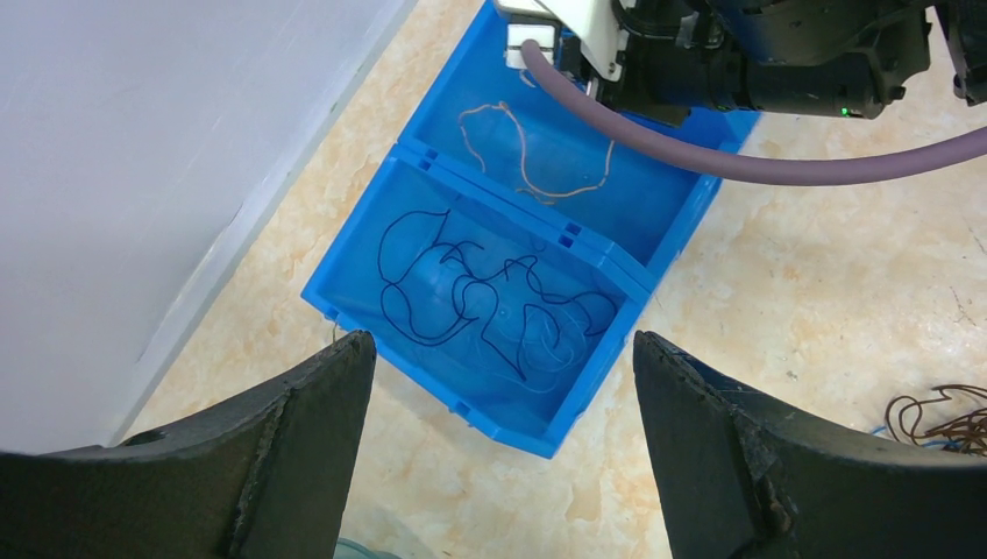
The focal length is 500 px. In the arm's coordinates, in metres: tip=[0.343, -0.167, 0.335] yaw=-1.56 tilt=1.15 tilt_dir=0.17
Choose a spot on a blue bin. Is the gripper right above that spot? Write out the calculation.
Blue bin: pixel (495, 284)
Spot straight below the gripper: (620, 387)
Offset right in the image ≈ -0.113 m
Offset up in the image ≈ 0.098 m
Image right, in the arm's axes = (cos(yaw), sin(yaw)) = (cos(-1.56), sin(-1.56)) = (0.011, -1.000)
Image up, in the arm's axes = (-sin(yaw), cos(yaw)) = (1.000, 0.011)
Move = offset right × image right + offset up × image up = -0.113 × (0.011, -1.000) + 0.098 × (1.000, 0.011) = (0.097, 0.114) m
New position = tip + move = (0.343, -0.167) + (0.097, 0.114) = (0.440, -0.053) m
Distance to move = √(0.097² + 0.114²) = 0.150 m
Lined up (within 0.02 m)? 0.150 ≥ 0.02, so no
